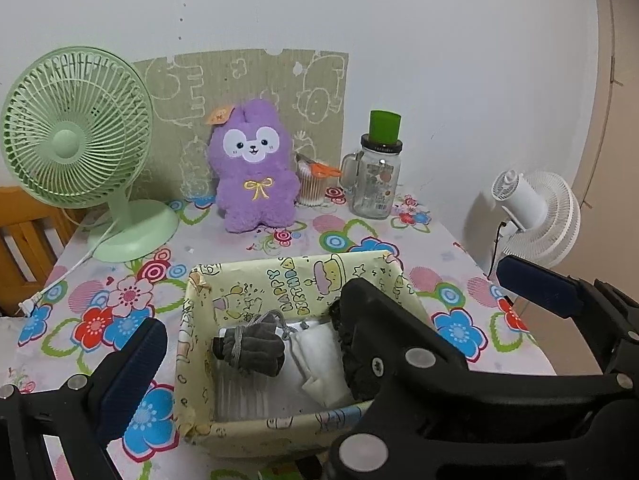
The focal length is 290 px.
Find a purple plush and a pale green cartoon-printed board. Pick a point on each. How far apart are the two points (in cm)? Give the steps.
Purple plush: at (251, 148), depth ≈ 44.4 cm
Pale green cartoon-printed board: at (303, 82), depth ≈ 48.0 cm
Gap across the image ≈ 17.1 cm
Depth gap = 48.0 − 44.4 = 3.6 cm
Total distance = √(gap across the image² + depth gap²) = √(17.1² + 3.6²) = 17.5 cm
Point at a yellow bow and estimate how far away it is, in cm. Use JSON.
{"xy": [251, 185], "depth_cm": 44.5}
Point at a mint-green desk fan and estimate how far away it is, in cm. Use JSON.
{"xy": [77, 114], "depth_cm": 24.5}
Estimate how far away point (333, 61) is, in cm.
46.3
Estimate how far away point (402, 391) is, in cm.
4.8
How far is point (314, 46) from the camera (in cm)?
44.1
